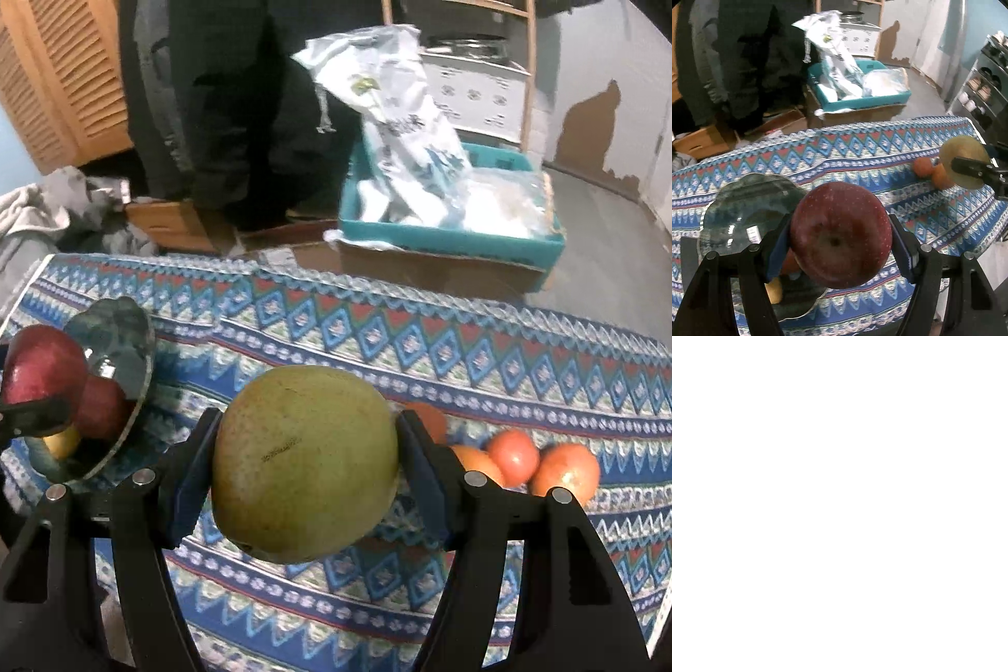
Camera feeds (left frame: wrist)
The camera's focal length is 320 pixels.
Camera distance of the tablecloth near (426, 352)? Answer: 28.9 centimetres
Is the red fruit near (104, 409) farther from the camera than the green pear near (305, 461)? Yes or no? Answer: yes
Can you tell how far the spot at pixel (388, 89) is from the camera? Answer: 38.6 centimetres
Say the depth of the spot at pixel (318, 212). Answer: 78.9 centimetres
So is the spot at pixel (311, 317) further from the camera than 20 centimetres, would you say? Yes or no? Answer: yes
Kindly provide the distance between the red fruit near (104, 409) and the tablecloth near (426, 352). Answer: 31.2 centimetres
